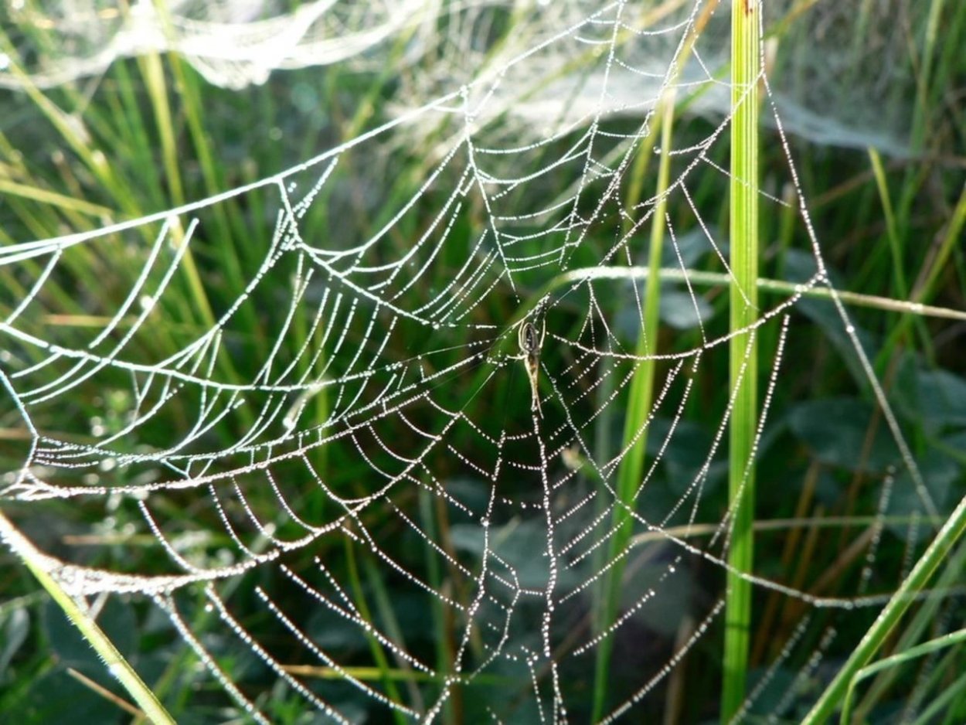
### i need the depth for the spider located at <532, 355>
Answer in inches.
Around 13.6 in.

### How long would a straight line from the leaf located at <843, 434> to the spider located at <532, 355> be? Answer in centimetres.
Around 6.6 cm.

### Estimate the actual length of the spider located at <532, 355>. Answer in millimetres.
Around 23 mm.

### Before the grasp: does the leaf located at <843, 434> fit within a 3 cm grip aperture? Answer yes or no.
Yes.

